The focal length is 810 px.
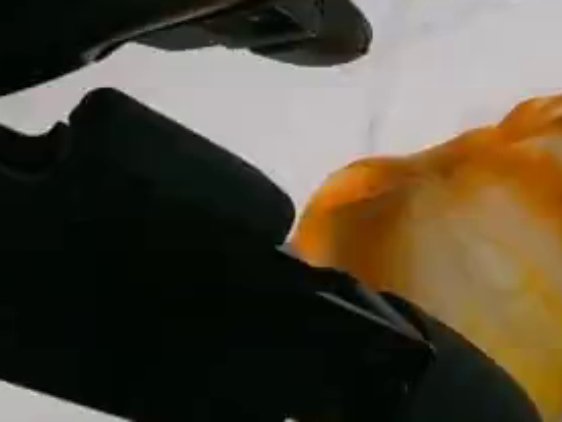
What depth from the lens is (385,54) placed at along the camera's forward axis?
0.34 m

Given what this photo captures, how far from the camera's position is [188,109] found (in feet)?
1.42

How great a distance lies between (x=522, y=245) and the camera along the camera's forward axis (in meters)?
0.15

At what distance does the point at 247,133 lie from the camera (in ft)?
1.22

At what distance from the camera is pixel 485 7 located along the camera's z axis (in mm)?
310
